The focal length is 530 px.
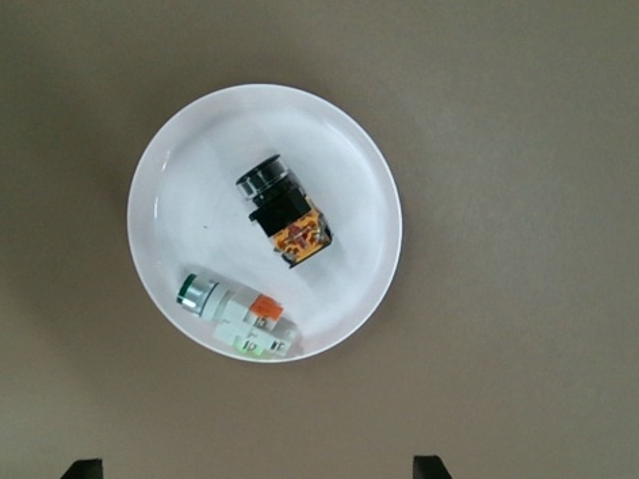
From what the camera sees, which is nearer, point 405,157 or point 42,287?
point 405,157

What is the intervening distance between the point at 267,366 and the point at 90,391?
147 mm

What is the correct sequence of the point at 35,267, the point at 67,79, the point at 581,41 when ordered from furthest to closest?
the point at 35,267, the point at 67,79, the point at 581,41

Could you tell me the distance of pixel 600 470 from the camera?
368 millimetres

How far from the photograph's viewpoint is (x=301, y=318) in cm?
36.6

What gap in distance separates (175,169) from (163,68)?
67 millimetres

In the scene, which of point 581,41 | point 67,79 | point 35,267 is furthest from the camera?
point 35,267

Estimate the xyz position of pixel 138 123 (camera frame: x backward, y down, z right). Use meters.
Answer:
(-0.360, -0.080, -0.125)

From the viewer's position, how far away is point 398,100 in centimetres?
34.1

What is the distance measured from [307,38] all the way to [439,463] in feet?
0.913

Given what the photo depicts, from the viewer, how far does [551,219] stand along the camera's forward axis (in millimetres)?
344

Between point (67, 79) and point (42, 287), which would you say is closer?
point (67, 79)

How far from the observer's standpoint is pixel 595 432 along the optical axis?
14.31 inches

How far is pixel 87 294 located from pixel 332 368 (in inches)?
7.57

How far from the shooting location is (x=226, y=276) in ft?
1.212

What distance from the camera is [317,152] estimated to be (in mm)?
347

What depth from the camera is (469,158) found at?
0.343 meters

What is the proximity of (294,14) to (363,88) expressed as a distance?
0.064 meters

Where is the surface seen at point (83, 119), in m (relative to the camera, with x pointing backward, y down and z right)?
(-0.364, -0.084, -0.165)

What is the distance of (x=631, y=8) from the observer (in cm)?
32.0

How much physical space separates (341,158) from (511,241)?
0.123 m

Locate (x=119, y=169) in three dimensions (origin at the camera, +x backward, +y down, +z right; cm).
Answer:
(-36.7, -4.9, -14.1)

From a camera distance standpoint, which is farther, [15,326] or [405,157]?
[15,326]
